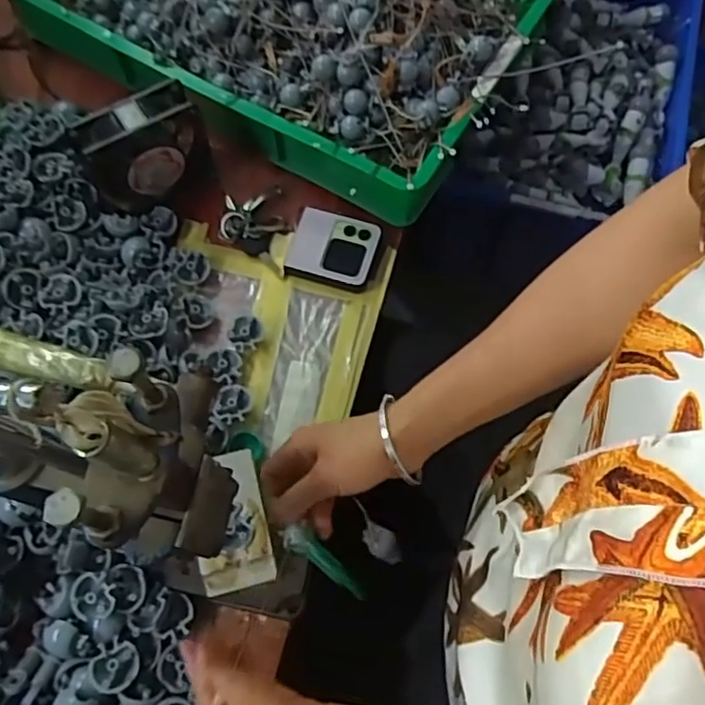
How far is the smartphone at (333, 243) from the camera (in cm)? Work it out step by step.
Opposite edges: (292, 236), (374, 259)
Actual size across the line of sight ≈ 8.8 cm
Apparent size = sqrt((374 - 292)^2 + (259 - 236)^2) = 85 px
Focal length ≈ 630 px
Distance = focal length * actual size / apparent size = 630 * 8.8 / 85 = 65.2 cm
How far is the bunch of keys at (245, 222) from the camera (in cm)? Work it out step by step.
Opposite edges: (218, 229), (289, 229)
Actual size across the line of sight ≈ 7.6 cm
Apparent size = 289 - 218 = 71 px
Distance = focal length * actual size / apparent size = 630 * 7.6 / 71 = 67.4 cm
